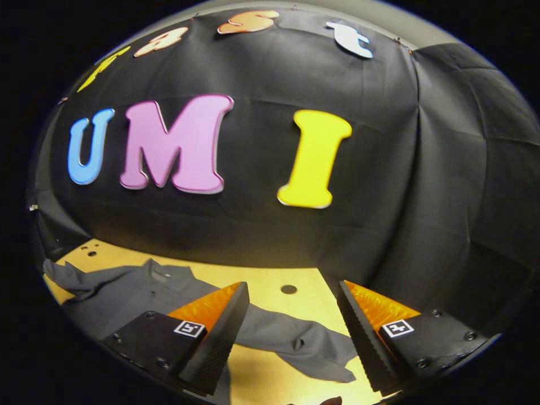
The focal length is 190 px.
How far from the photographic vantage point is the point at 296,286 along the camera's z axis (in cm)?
50.3

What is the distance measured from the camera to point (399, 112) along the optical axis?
44.3 cm

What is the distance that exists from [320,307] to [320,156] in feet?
1.561

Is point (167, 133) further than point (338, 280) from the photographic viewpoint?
No

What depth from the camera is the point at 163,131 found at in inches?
16.09

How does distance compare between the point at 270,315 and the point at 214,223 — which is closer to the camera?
the point at 270,315

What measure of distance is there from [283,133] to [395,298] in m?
0.731

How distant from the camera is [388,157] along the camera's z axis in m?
0.496

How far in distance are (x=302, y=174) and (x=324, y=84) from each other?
1.066 ft

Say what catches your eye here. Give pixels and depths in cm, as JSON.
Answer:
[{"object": "sleeve", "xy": [301, 343], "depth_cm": 26.2}, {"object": "tabletop", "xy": [266, 282], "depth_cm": 52.3}]

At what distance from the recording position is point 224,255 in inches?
22.67

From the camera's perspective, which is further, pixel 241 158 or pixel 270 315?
pixel 241 158

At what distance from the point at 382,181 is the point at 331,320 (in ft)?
1.683

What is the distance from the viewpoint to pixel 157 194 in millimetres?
475

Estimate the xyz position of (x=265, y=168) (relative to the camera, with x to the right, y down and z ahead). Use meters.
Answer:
(-0.013, -0.105, 0.483)

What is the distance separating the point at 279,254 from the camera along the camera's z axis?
0.591m

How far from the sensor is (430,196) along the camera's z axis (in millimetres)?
425

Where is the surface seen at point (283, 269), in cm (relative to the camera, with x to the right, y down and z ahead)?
(4.3, 27.2, 60.4)
